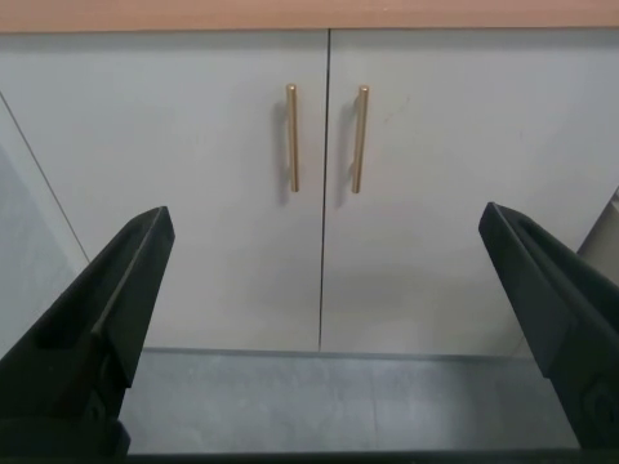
Depth-wise, of the spot at (x=351, y=190) and the spot at (x=281, y=240), the nearer is the spot at (x=351, y=190).
The range from the camera to the cupboard doors at pixel (x=404, y=193) is 0.583 metres.
The camera is separated from the spot at (x=433, y=182) by 0.567 metres.
The estimated distance from the spot at (x=97, y=233) to the cupboard doors at pixel (x=404, y=193) is 0.470 metres.
The actual distance between the spot at (x=433, y=182) and the spot at (x=9, y=206) is close to 0.577 metres.
The distance between the lens and the spot at (x=431, y=192) is 0.580 metres.
In this image, the depth of the spot at (x=97, y=233) is roughly 0.651 metres.
Of the spot at (x=395, y=93) and the spot at (x=9, y=206), the one nearer the lens is the spot at (x=395, y=93).
